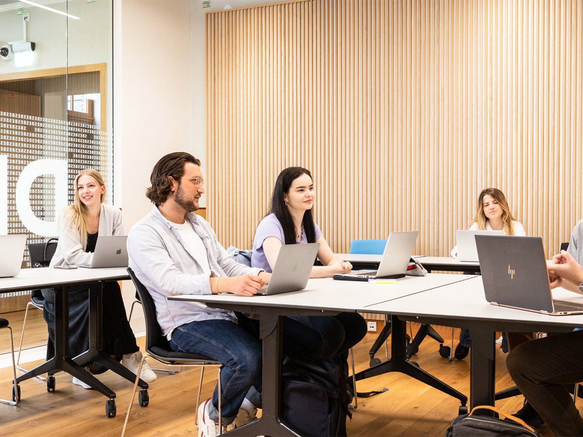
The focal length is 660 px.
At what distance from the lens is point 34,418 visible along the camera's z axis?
346 centimetres

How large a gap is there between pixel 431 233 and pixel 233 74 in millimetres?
2638

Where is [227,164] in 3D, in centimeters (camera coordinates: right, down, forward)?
(-67, -58, 697)

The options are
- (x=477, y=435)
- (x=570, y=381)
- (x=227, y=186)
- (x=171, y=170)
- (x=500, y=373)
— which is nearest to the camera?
(x=477, y=435)

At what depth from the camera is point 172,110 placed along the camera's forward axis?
267 inches

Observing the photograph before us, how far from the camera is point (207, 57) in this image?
700cm

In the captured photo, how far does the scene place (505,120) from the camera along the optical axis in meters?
5.81

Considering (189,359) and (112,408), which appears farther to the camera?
(112,408)

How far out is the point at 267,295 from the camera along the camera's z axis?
257cm

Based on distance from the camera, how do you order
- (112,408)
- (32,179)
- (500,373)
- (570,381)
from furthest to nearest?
(32,179)
(500,373)
(112,408)
(570,381)

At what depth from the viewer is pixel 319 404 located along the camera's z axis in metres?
2.55

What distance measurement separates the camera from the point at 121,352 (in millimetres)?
4183

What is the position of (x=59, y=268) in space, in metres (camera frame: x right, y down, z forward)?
(-1.45, 0.31, 4.10)

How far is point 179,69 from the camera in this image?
692cm

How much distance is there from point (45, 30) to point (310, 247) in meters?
3.92

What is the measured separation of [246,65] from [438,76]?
78.2 inches

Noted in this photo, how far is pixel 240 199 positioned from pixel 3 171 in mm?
2537

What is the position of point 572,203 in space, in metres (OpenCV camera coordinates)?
(2.36, -0.13, 5.57)

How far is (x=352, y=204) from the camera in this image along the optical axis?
21.2 ft

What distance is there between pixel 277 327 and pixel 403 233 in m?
1.04

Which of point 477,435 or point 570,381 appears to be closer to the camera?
point 477,435

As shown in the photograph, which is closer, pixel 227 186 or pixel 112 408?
pixel 112 408

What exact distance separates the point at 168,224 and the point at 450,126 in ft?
12.5
